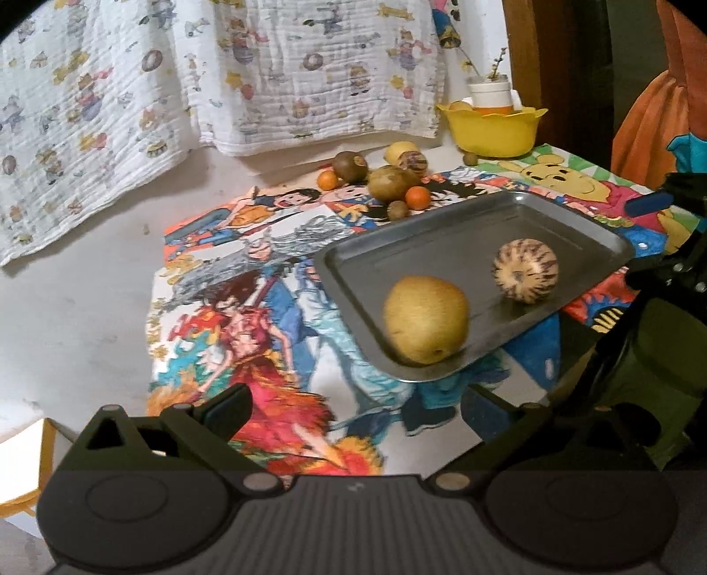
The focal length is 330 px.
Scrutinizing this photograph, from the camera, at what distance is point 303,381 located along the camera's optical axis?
0.740 ft

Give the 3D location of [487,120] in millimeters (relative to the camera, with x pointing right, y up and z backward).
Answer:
(225, 321, -467)

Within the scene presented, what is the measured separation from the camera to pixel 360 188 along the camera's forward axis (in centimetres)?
50.2

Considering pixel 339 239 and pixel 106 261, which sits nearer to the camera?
pixel 339 239

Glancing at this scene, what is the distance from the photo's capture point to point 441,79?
52.9 centimetres

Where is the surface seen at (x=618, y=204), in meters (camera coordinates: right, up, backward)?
(0.403, 0.157, -0.365)

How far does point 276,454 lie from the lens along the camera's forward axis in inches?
7.09

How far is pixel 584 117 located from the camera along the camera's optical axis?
0.576 m

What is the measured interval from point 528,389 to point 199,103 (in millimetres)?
539

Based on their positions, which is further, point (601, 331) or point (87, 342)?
point (87, 342)

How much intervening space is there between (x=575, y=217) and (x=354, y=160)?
13.56 inches

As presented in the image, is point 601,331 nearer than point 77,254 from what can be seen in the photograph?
Yes

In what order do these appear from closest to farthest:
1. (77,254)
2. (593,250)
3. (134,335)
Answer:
(593,250), (77,254), (134,335)

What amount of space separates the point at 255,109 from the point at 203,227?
204 mm

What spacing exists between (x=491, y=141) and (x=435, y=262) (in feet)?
1.186

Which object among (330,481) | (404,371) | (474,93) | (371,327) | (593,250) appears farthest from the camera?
(474,93)

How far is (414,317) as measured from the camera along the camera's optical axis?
18.9 cm

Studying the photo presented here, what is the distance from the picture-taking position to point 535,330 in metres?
0.215

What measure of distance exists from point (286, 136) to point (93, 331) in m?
0.529

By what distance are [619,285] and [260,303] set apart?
13.33 inches

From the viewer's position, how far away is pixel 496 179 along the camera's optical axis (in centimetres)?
44.2

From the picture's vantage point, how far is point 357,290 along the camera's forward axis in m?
0.293

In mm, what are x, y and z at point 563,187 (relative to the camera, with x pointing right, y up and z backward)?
(329, 189, -420)
